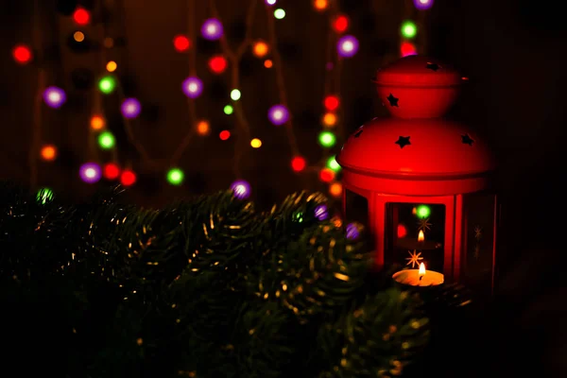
Based on this photo, what's the distance between the red lantern seen at 423,179 and the lit candle seen at 419,277 in millimeters? No need to be exact. Reply in plain English.
Between the red lantern seen at 423,179 and the lit candle seen at 419,277, the distance is 84 mm.

What is the distance between the camera and the lantern glass panel seen at 478,239 in millimeters? No need to be exact. Reply in plain English.
The picture puts the lantern glass panel seen at 478,239 at a depth of 858 mm.

Depth estimate for the lit candle, please. Give it in millimeters. No need to be exact. Reply in plain English.
The z-distance from the camera to the lit candle is 760 mm.

depth from camera for the lantern dome seen at 416,150
Give it in millimeters. No need to be exact. Reply in plain English.
The picture puts the lantern dome seen at 416,150 at a depth of 724 mm.

Estimate the distance from the camera to the red lantern seen at 423,179. Give it in millimeters. No need to be exact. Reply in plain English.
The red lantern seen at 423,179 has a depth from the camera of 720 mm.

From where the camera is, is the spot at pixel 529,174 the more distant one compared to the spot at pixel 211,284?
Yes.

